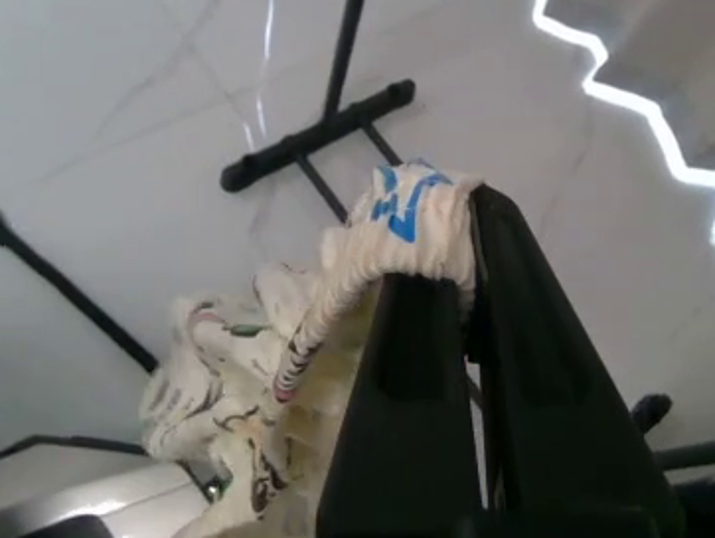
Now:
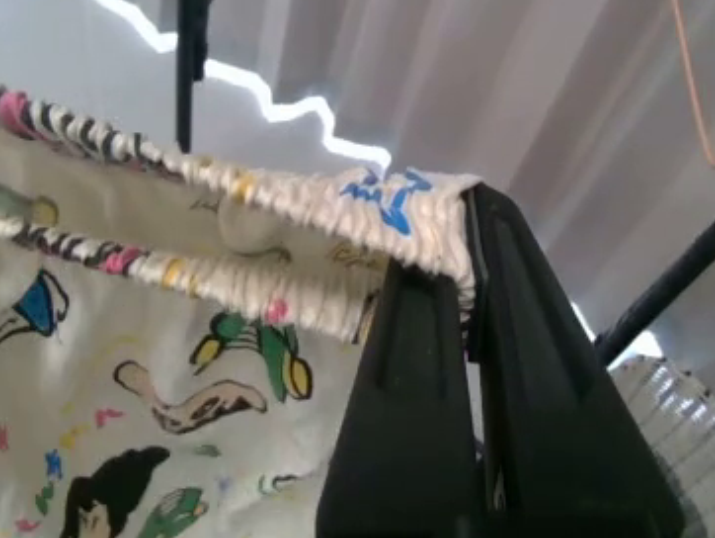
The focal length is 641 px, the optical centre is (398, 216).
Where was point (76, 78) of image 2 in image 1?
out of view
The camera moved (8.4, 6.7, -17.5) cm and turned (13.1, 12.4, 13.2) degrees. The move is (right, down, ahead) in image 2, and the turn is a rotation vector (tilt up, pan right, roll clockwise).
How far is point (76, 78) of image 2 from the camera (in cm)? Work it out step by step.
Match in image 1: out of view, so can't triangulate
Depth ≈ 151.7 cm
